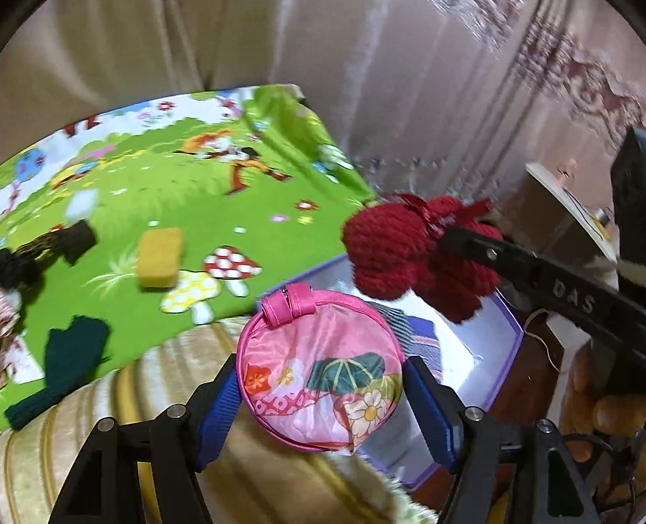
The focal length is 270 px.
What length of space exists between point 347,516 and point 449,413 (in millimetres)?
88

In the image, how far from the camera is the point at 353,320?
113mm

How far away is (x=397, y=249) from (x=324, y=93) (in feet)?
2.275

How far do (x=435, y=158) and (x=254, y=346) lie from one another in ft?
4.090

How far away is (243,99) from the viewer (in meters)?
0.557

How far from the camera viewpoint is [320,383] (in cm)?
9.5

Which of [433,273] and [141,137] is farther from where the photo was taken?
[141,137]

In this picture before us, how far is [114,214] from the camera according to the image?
29.5 centimetres

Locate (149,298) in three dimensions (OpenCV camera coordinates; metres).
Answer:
(-0.178, 0.034, 0.232)

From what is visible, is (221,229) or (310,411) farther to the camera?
(221,229)

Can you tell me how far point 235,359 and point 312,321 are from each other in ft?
0.118

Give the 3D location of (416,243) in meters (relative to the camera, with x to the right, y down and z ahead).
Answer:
(0.058, -0.012, 0.160)

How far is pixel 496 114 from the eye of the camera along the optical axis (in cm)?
111.7

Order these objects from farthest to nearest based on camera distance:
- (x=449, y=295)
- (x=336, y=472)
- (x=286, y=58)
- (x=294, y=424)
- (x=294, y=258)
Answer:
1. (x=286, y=58)
2. (x=294, y=258)
3. (x=449, y=295)
4. (x=336, y=472)
5. (x=294, y=424)

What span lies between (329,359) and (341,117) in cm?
82.1

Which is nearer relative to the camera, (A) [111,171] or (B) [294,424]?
(B) [294,424]

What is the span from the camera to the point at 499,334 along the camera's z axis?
0.348m

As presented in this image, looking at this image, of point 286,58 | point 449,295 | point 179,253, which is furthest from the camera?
point 286,58

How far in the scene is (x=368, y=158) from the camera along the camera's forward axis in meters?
0.933

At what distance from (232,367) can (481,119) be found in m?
1.673

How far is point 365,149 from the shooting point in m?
0.908

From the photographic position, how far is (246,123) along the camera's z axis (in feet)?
1.758

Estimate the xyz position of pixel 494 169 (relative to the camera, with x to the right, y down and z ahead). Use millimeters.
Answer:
(1026, -585, 1322)
